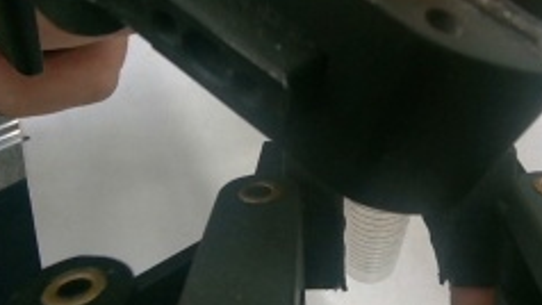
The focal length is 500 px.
The z-distance from the camera to the spot at pixel (424, 260) is 7.5 inches.
The distance of the spot at pixel (12, 167) from the spot at pixel (424, 260) is about 48.9 inches.
In this image, the depth of the spot at pixel (144, 53) is roughly 11.9 inches.
The spot at pixel (12, 167) appears at a camera distance of 49.1 inches.
Along the camera's viewing axis, the spot at pixel (452, 242) is 3.1 inches out.
Along the camera's viewing axis, the spot at pixel (247, 155) is 9.4 inches out.
